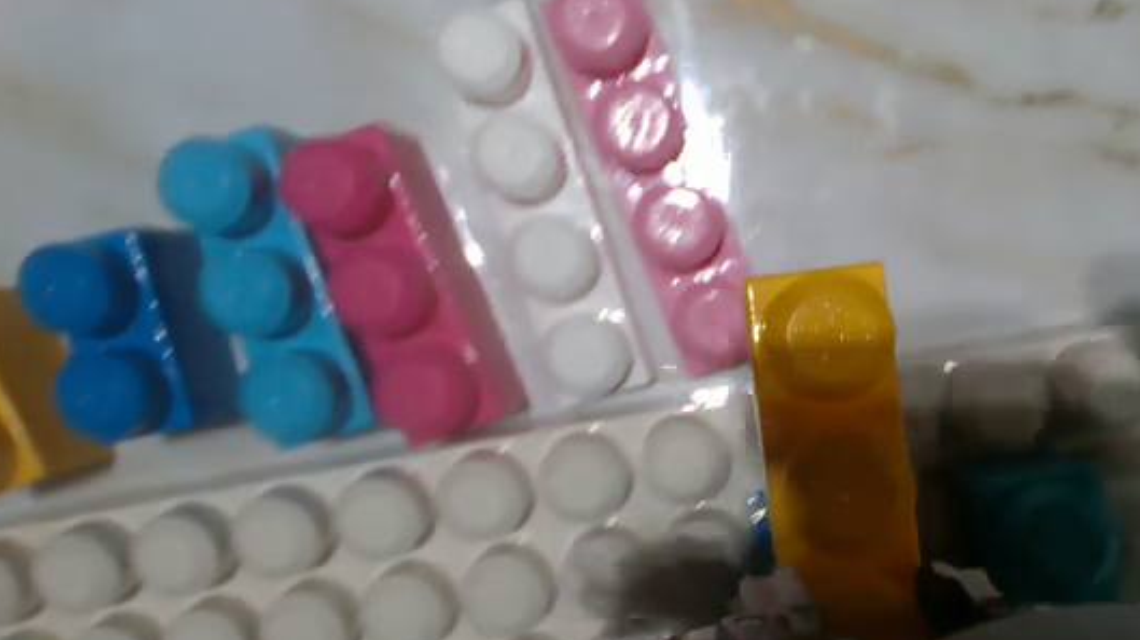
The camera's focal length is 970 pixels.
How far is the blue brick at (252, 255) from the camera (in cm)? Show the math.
Actual span ≈ 8.6 cm
Edges: (220, 139), (305, 440)
Span in the image = √((305 − 220)² + (440 − 139)²) = 313 px
Distance = focal length × actual span / span in the image = 970 × 8.6 / 313 = 26.7 cm
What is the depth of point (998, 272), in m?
0.320
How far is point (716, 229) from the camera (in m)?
0.291
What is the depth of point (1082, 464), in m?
0.264
